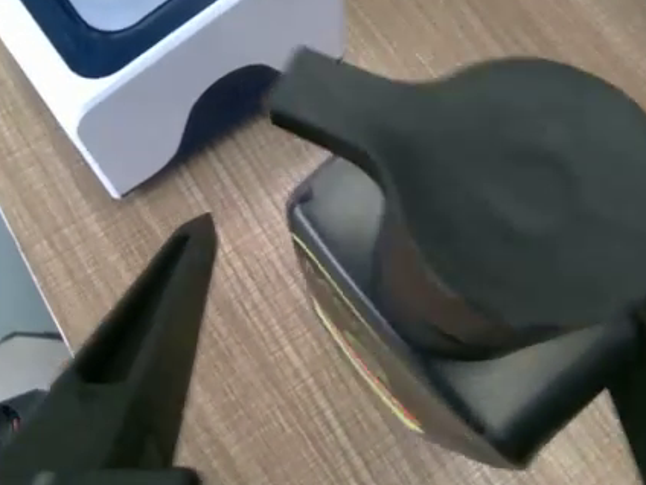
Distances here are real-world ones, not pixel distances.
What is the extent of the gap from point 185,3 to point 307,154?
7.1 centimetres

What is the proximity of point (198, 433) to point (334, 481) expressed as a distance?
47 mm

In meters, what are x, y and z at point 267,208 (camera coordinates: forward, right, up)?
(0.187, -0.021, 0.013)

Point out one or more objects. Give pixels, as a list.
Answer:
- black bottle (526, 194)

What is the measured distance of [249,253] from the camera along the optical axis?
0.18 meters

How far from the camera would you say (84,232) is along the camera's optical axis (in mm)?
186

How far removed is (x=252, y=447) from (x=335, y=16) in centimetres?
14.4

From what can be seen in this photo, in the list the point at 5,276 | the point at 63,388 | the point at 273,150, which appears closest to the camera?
the point at 63,388

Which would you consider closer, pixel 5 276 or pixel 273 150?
pixel 273 150

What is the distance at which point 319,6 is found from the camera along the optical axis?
156 millimetres

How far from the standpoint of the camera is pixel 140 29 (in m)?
0.14

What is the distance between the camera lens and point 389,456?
0.521ft

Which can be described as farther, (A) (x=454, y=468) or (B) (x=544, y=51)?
(B) (x=544, y=51)

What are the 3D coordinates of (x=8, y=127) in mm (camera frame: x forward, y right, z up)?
(201, -124, 45)

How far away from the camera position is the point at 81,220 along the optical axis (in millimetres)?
187

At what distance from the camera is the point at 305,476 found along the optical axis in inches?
6.21

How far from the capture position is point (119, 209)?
18.8 centimetres

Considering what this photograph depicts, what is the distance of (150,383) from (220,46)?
103mm
